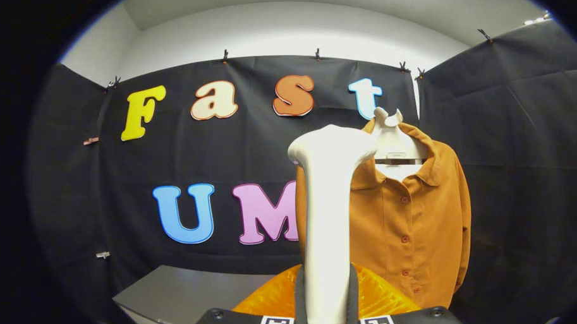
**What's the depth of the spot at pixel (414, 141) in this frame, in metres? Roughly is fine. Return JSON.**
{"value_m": 0.42}

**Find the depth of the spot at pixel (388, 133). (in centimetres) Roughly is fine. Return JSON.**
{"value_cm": 43}

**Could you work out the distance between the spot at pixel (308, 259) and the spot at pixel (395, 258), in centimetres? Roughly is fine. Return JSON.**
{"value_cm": 36}

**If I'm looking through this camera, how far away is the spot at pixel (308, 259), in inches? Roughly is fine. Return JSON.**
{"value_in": 4}

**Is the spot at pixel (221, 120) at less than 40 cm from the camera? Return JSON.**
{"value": false}

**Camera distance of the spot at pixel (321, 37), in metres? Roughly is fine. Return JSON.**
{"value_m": 1.09}

